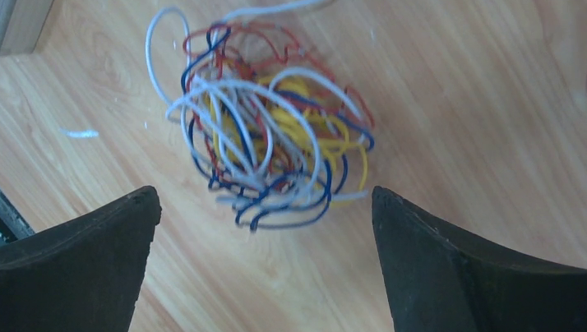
Relative to the camera, the point at column 129, row 109 sits at a depth of 21 centimetres.
Of the pair the point at column 375, row 77 and the point at column 130, row 219, the one farther out is the point at column 375, row 77.
Relative to the camera, the point at column 32, row 269 sits at a depth of 7 centimetres.
